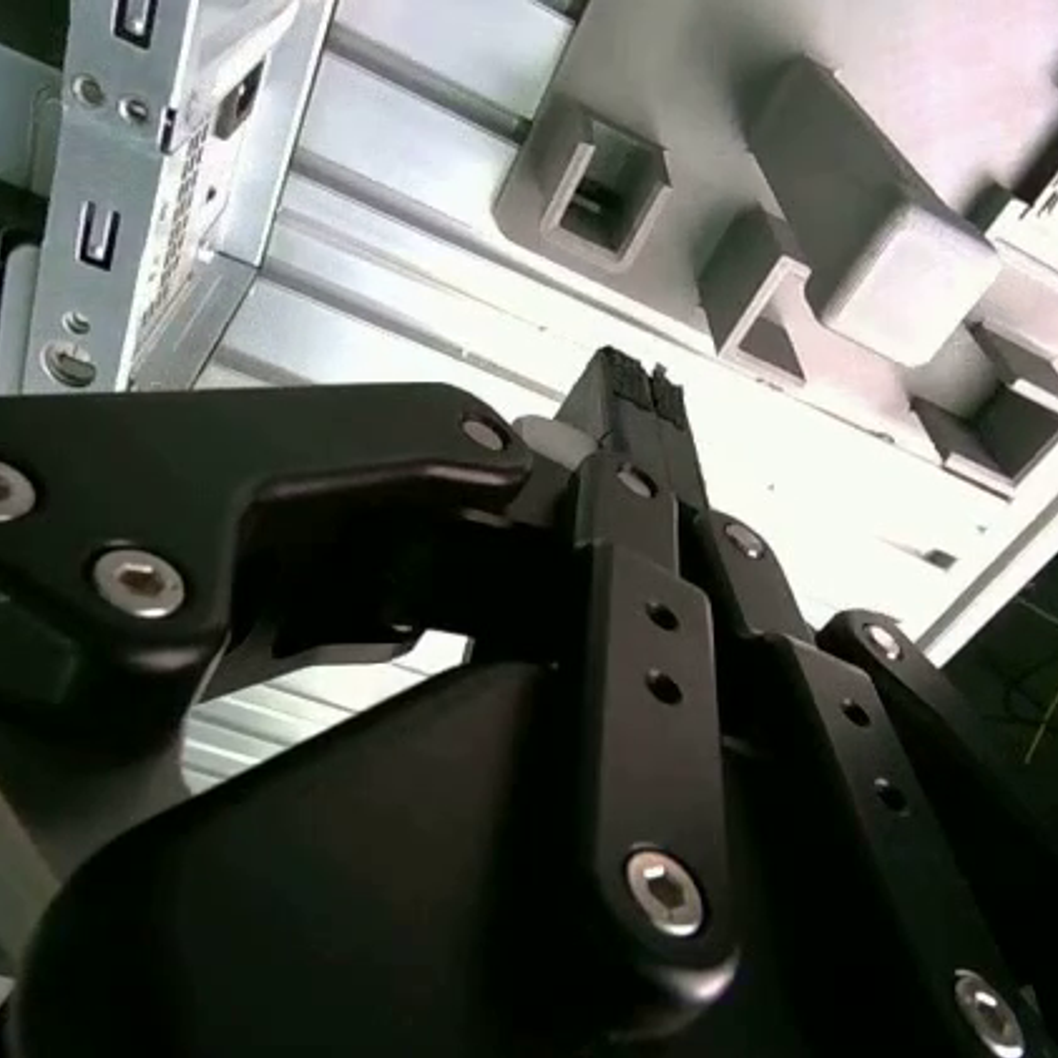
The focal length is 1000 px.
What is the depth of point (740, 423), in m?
0.388
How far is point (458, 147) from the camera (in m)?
0.320
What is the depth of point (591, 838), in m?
0.070
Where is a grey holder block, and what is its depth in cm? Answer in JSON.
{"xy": [900, 270], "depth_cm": 19.8}
